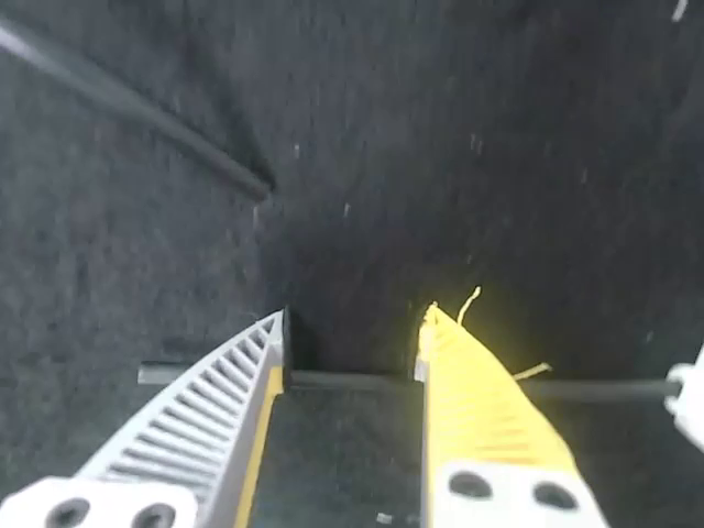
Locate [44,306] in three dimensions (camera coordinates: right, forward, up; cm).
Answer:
(-6.9, 11.8, -1.2)

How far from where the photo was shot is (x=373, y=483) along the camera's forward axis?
0.136 m

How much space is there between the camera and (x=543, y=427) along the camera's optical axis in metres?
0.086

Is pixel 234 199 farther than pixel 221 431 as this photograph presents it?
Yes

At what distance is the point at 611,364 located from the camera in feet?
0.433

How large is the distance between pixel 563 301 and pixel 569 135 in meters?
0.041

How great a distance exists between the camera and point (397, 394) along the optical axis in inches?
5.10

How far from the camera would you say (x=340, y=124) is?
4.51 inches

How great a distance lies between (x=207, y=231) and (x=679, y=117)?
11.6 cm

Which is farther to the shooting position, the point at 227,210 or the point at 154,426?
the point at 227,210

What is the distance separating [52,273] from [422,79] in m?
0.096

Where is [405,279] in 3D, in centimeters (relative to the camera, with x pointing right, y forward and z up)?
(1.6, 12.3, -0.6)

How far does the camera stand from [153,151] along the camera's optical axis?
11.2 centimetres

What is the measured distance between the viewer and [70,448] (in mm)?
127

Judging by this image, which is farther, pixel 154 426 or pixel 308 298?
pixel 308 298

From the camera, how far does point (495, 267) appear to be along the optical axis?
12.4 cm

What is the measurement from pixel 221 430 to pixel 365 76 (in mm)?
80
